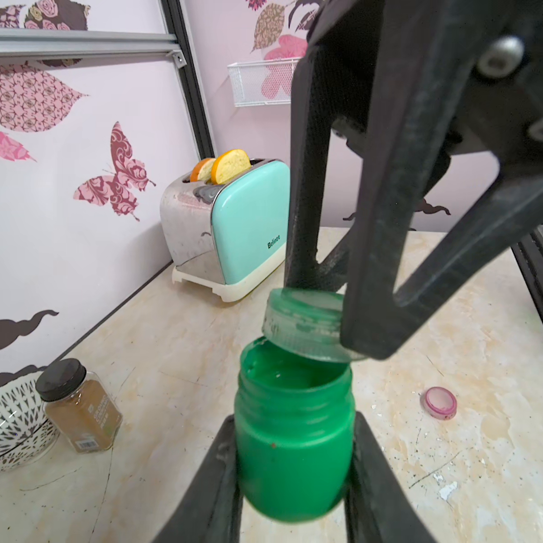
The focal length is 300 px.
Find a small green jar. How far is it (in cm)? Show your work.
Pixel: (295, 400)
Edges: (235, 426), (352, 435)
Span in pixels = √((352 − 235)² + (435 − 426)²) = 117 px
Actual span ≈ 2.9 cm
Depth = focal length × actual span ÷ span in pixels = 300 × 2.9 ÷ 117 = 7.4 cm
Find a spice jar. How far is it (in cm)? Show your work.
Pixel: (81, 410)
Edges: (51, 363), (106, 449)
Span in pixels = √((106 − 51)² + (449 − 363)²) = 102 px
Actual span ≈ 11.3 cm
Depth = focal length × actual span ÷ span in pixels = 300 × 11.3 ÷ 102 = 33.2 cm
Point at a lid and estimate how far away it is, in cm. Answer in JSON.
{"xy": [63, 376], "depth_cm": 32.4}
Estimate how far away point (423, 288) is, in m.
0.074
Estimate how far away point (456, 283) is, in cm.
7.6
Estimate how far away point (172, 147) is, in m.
0.764
